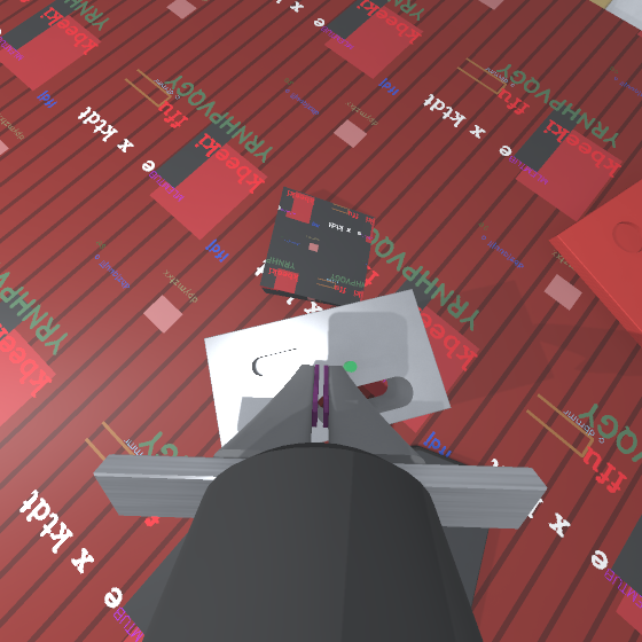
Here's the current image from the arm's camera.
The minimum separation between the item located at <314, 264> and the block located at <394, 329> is 0.4 cm.
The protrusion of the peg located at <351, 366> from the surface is 1.3 cm.
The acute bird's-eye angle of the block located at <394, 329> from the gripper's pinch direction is 15 degrees.
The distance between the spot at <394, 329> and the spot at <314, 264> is 9.4 cm.
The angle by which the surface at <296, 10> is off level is 0 degrees.
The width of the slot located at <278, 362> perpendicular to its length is 1.2 cm.
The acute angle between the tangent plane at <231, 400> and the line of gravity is 90 degrees.
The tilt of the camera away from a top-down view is 10 degrees.
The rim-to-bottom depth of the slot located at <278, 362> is 0.9 cm.
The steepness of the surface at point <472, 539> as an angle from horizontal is 0 degrees.
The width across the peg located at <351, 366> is 0.6 cm.
